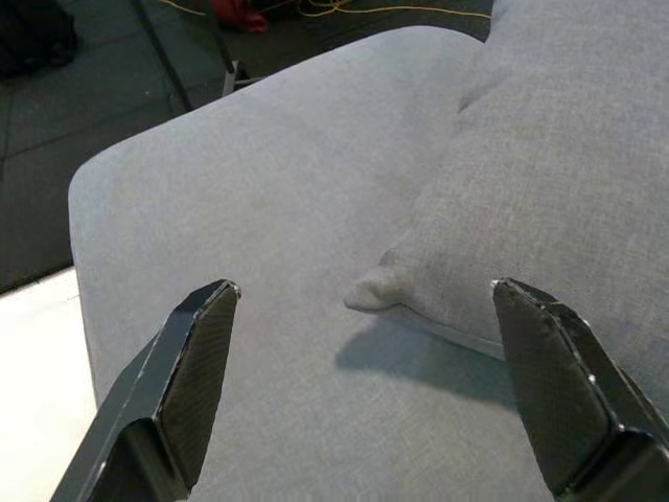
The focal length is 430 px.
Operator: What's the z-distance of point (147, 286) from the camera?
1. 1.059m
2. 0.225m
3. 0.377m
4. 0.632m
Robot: 3
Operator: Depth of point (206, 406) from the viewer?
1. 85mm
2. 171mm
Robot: 1
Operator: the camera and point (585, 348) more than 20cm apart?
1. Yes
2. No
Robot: 2
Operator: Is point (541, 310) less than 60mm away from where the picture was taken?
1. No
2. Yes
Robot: 1
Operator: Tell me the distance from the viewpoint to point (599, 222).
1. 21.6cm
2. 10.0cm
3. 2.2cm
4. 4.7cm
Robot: 1
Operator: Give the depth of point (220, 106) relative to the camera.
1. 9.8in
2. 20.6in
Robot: 2
